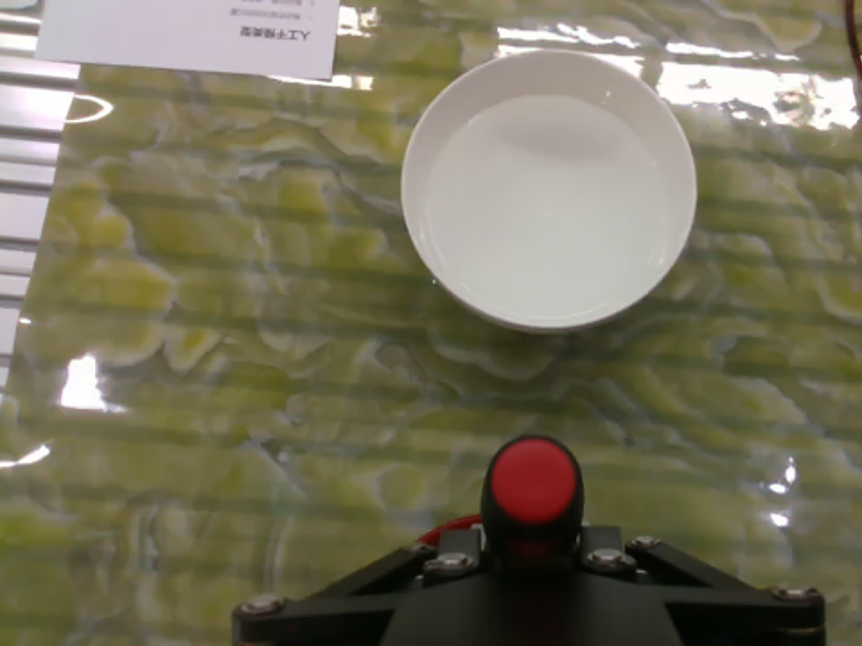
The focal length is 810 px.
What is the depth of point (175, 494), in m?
0.527
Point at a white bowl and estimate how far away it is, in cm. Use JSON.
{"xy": [550, 169], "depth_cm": 56.6}
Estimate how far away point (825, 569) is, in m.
0.544
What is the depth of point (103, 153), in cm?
57.1
